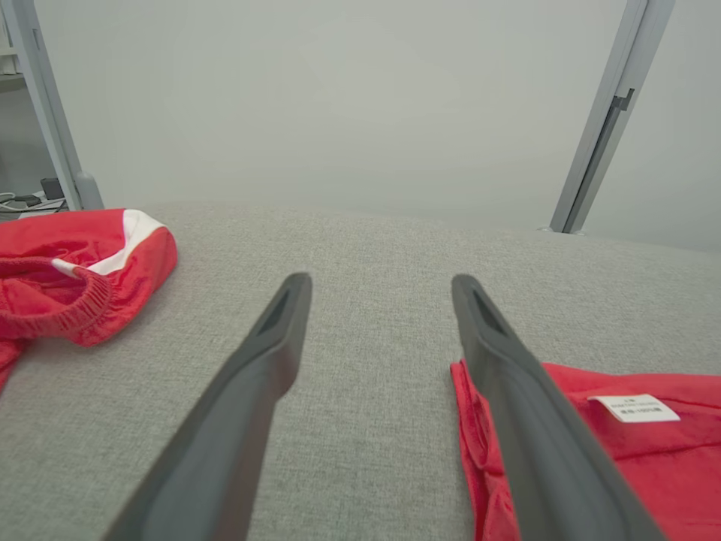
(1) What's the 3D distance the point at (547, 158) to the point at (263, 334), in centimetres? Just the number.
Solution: 68.6
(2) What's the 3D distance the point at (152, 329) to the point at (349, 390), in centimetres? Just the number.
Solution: 14.0
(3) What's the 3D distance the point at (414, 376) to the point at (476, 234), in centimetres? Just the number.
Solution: 22.4
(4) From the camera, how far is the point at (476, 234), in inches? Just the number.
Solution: 15.5
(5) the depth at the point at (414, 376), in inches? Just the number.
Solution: 8.7
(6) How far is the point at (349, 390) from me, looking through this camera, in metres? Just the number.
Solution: 0.213
